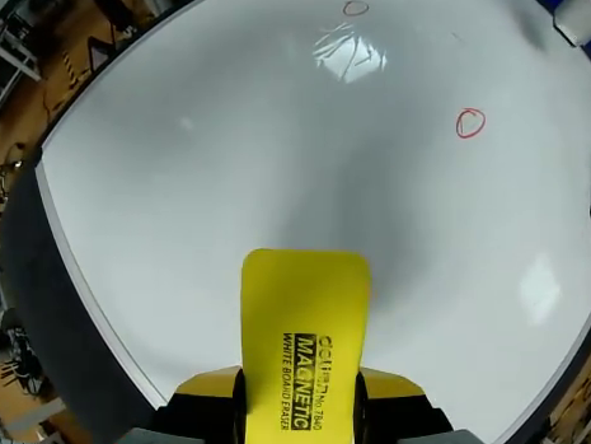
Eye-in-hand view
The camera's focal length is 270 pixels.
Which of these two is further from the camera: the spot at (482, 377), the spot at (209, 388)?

spot at (482, 377)

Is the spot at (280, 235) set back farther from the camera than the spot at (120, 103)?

Nope

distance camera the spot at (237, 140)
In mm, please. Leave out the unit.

191

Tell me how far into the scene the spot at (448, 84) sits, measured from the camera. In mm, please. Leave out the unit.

189

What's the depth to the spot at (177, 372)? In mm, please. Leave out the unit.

167

